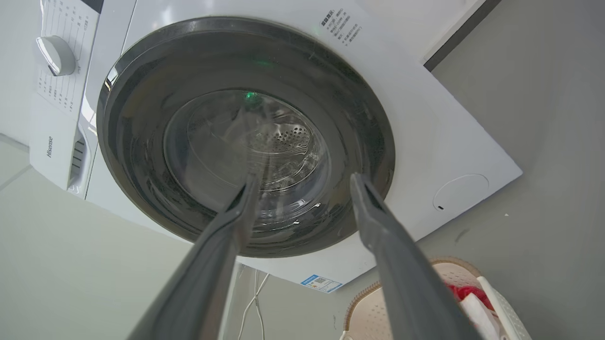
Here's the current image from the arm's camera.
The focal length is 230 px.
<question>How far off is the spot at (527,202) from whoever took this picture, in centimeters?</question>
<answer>45.3 centimeters.</answer>
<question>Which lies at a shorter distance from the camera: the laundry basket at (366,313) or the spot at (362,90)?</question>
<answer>The spot at (362,90).</answer>
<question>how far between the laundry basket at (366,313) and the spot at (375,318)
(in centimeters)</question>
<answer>2.8 centimeters.</answer>
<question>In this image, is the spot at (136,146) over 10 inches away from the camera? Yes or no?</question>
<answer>Yes.</answer>
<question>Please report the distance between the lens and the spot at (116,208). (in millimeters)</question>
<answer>475 millimeters.</answer>
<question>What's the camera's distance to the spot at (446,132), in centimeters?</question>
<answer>40.5 centimeters.</answer>
